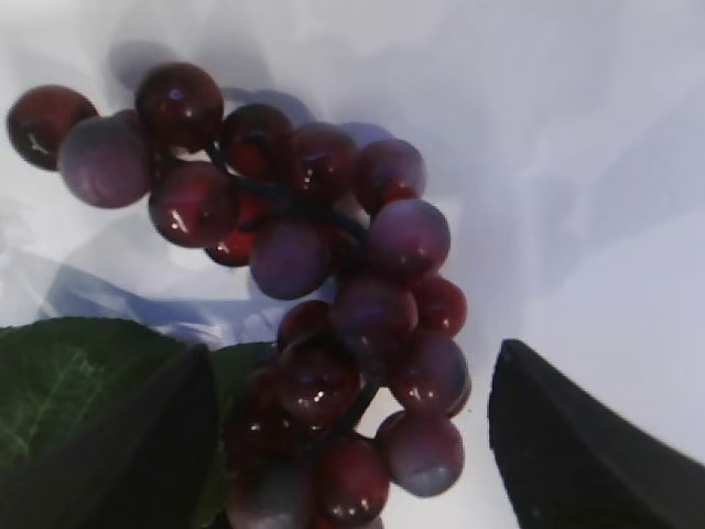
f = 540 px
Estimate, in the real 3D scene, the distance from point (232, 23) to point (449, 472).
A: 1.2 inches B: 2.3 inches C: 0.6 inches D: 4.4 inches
D
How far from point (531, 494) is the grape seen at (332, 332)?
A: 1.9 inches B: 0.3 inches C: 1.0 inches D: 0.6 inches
A
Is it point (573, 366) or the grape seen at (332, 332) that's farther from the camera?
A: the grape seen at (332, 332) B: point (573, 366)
B
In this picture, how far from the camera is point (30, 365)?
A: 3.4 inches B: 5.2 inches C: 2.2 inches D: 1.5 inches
B
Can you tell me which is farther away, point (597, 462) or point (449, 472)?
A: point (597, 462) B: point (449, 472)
B
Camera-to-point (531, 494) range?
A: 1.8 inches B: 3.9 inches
B
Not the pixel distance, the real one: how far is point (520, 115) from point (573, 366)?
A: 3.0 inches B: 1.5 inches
A
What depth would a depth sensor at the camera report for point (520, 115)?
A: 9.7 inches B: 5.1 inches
B
